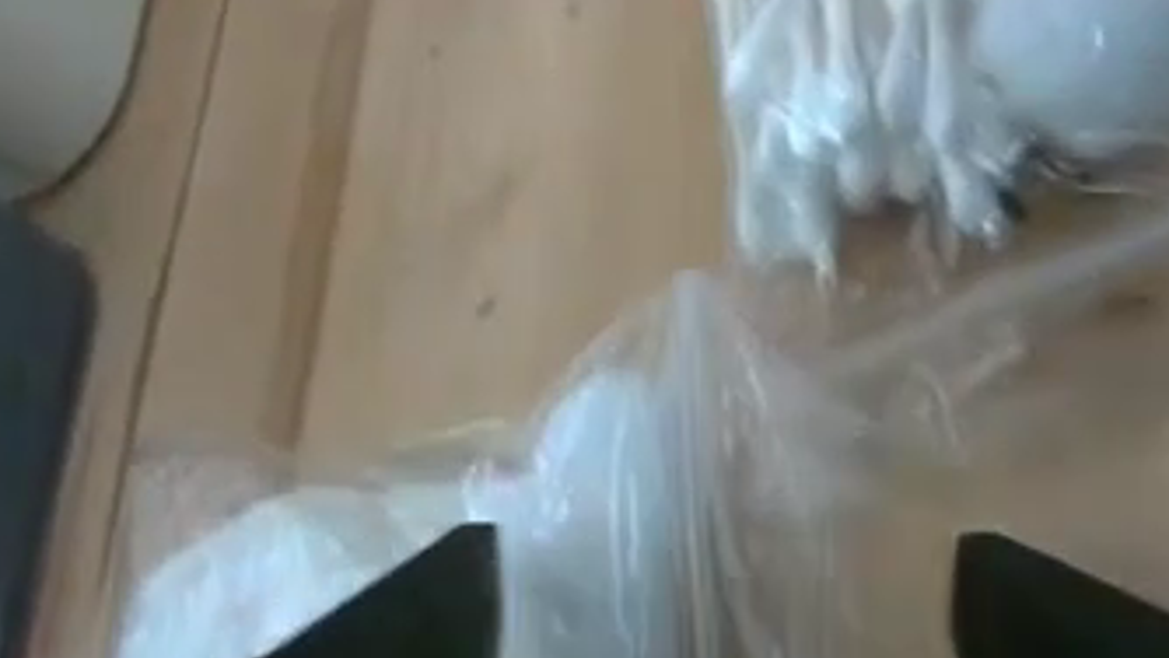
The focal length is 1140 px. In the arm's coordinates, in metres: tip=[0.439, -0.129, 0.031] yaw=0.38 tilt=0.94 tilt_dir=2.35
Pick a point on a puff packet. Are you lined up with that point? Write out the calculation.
Puff packet: pixel (635, 561)
Going straight down, the gripper lands at: (789, 616)
Error right in the image ≈ -0.013 m
Error up in the image ≈ 0.005 m
Image right, in the arm's axes = (cos(yaw), sin(yaw)) = (cos(0.38), sin(0.38)) = (0.929, 0.371)
Image up, in the arm's axes = (-sin(yaw), cos(yaw)) = (-0.371, 0.929)
Move = error right × image right + error up × image up = -0.013 × (0.929, 0.371) + 0.005 × (-0.371, 0.929) = (-0.014, 0.000) m
Goal = tip + move = (0.439, -0.129) + (-0.014, 0.000) = (0.425, -0.129) m
Length of the move = √((-0.014)² + 0.000²) = 0.014 m
Lined up (within 0.02 m)? 0.014 < 0.02, so yes
